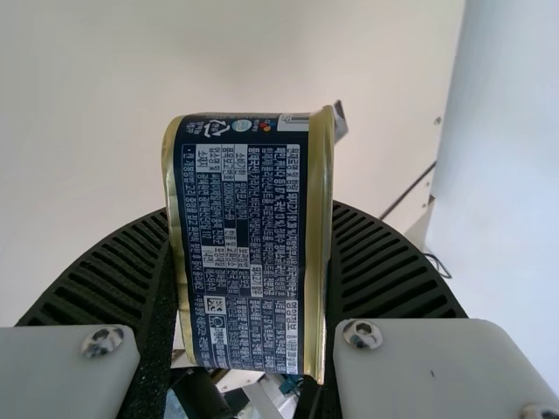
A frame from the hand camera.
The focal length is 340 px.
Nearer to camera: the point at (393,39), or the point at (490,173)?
the point at (393,39)

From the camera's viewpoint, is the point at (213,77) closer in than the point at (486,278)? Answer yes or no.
yes

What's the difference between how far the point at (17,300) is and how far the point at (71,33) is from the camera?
5.8 cm

